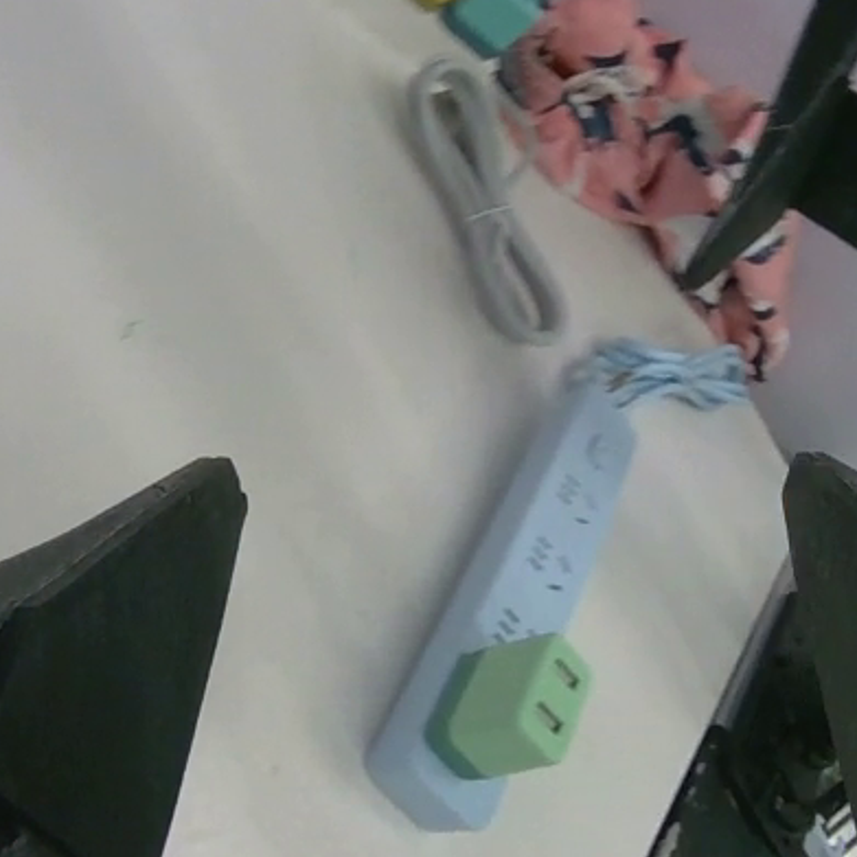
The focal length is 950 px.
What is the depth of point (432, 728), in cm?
32.4
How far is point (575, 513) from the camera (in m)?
0.440
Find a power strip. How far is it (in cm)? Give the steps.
Pixel: (531, 562)
Opposite edges: (461, 580), (560, 632)
Size in the image = sqrt((560 - 461)^2 + (632 - 580)^2) = 112 px
Actual size ≈ 4.8 cm
Distance from the camera = focal length * actual size / size in the image = 950 * 4.8 / 112 = 40.7 cm
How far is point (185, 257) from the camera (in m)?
0.375
